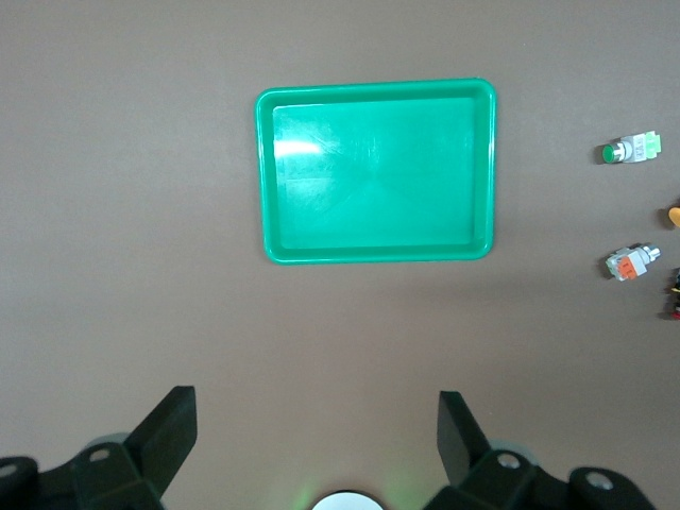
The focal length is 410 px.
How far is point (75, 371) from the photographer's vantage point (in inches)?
27.38

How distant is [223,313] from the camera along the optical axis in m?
0.665

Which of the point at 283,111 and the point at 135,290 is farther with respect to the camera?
the point at 135,290

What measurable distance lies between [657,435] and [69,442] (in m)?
1.005

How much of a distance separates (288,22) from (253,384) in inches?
21.96

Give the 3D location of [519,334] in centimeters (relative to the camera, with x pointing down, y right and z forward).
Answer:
(11.8, 27.9, 65.1)

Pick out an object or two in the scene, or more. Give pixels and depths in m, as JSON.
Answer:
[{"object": "shallow green plastic tray", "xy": [320, 149], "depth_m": 0.607}]

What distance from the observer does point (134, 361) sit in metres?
0.687

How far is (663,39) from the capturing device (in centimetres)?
56.2

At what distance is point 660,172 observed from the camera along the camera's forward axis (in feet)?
1.957

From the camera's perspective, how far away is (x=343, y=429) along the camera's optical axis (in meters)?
0.696

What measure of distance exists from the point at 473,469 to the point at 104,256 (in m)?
0.688

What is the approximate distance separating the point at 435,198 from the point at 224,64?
0.363 metres

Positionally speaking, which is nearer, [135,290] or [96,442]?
[135,290]

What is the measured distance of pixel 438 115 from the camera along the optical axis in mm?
589

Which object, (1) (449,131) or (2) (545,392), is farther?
(2) (545,392)

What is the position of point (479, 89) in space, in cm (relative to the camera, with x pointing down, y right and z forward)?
(-23.3, 18.7, 56.3)

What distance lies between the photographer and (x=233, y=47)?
58.6 centimetres
